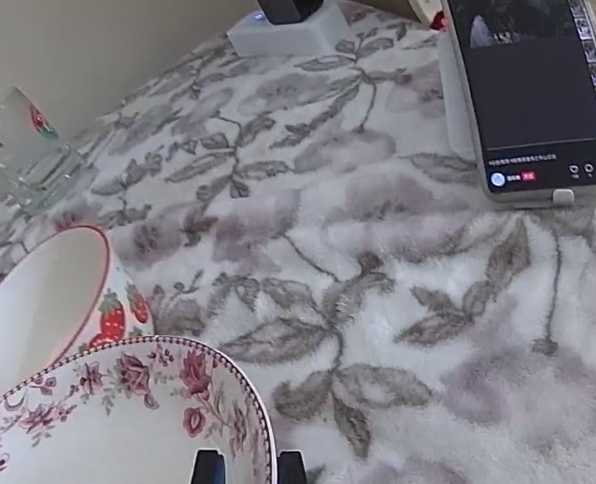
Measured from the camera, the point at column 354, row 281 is two hundred forty-seven millimetres away.
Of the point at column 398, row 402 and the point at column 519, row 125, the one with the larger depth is the point at column 519, row 125.
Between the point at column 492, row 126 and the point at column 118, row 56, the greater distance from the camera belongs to the point at column 118, row 56.
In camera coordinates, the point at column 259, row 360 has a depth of two hundred thirty-eight millimetres.
